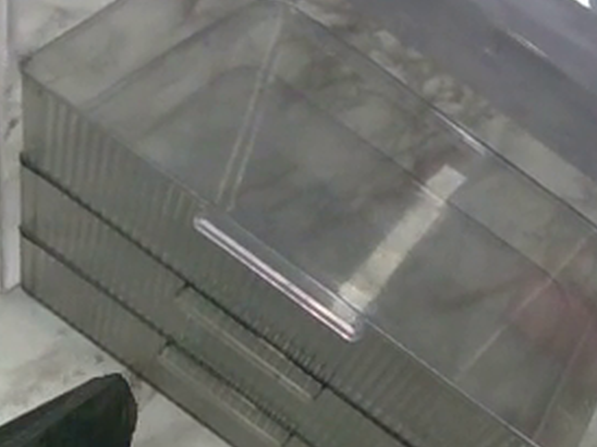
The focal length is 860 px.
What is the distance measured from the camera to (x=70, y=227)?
37.8 centimetres

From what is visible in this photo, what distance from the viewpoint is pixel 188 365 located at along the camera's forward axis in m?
0.39

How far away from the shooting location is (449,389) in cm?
30.2

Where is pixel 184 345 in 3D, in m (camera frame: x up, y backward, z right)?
(-0.054, -0.385, -0.050)

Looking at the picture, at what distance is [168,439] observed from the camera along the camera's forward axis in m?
0.42

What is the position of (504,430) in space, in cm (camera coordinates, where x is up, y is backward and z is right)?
(-7.5, -29.8, 7.4)

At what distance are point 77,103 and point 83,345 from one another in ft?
0.49

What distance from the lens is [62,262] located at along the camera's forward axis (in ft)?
1.32

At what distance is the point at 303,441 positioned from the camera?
0.38m

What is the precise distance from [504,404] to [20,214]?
0.23 meters

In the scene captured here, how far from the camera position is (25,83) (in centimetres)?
33.6

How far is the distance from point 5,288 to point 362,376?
0.21m

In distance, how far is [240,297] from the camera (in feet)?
1.10

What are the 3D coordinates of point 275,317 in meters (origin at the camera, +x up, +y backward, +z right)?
(-0.036, -0.328, -0.008)

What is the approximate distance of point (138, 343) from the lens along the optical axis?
1.347 feet

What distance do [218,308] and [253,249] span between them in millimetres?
44
